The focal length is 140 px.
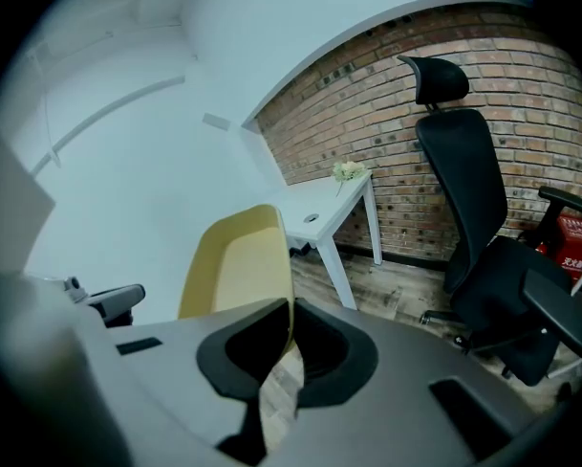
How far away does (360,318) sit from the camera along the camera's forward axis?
0.071 m

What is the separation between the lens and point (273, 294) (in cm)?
14.8

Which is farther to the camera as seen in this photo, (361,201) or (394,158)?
(361,201)

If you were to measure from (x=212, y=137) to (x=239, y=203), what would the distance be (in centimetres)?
61.5

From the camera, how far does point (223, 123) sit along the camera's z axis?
0.975m

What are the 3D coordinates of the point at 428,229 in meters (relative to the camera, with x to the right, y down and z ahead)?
(0.838, -0.022, 0.675)

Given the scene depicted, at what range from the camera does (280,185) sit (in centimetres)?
129.6

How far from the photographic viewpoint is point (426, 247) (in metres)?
0.745

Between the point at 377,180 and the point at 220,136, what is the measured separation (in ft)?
4.128

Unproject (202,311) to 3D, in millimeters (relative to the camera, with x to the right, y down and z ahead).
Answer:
(-99, 87, 137)

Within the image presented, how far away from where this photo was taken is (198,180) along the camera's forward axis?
0.989 m

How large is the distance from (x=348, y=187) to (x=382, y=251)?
0.704m

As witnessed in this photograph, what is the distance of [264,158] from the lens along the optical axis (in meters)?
1.174

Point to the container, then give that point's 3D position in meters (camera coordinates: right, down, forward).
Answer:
(231, 265), at (-0.079, 0.043, 0.184)

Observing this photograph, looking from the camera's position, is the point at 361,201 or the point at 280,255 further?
the point at 361,201

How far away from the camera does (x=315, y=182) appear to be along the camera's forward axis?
39.02 inches

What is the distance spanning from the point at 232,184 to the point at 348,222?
3.342 feet

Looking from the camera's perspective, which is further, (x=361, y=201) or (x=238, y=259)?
(x=361, y=201)
